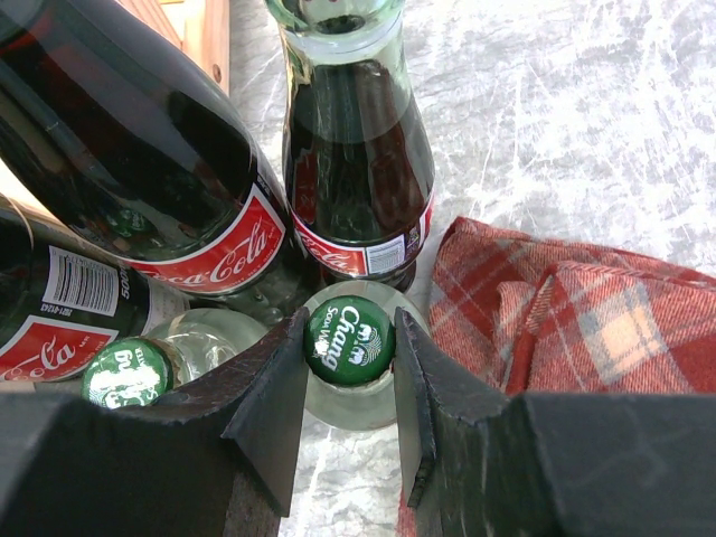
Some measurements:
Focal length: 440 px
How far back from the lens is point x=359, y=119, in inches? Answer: 4.1 inches
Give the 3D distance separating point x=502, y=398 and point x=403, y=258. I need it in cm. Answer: 10.1 centimetres
